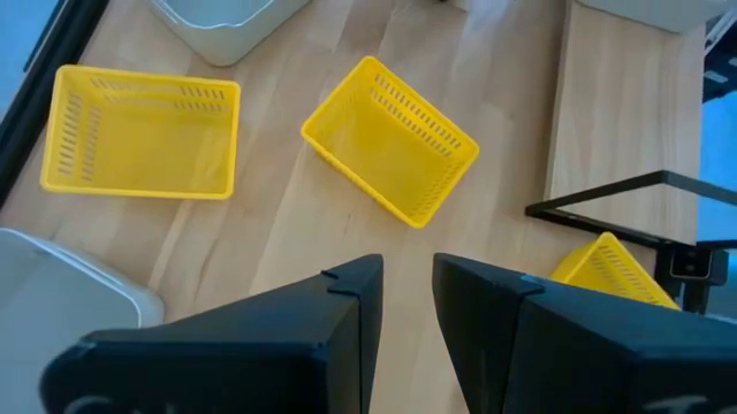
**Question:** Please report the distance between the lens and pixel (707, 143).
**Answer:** About 52.7 cm.

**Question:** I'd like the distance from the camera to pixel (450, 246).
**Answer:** About 42.1 cm.

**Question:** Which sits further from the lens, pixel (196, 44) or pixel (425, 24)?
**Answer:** Pixel (425, 24).

